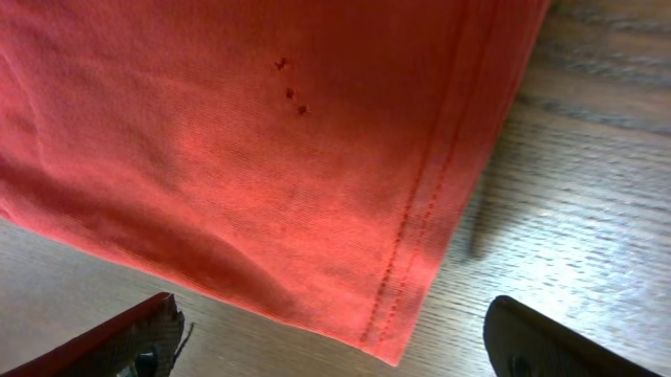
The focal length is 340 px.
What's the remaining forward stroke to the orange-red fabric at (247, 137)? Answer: Around 33mm to go.
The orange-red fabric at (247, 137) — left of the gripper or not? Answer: yes
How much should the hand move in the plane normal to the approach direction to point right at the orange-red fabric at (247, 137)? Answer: It's 27mm to the left and 40mm up in the gripper's frame.
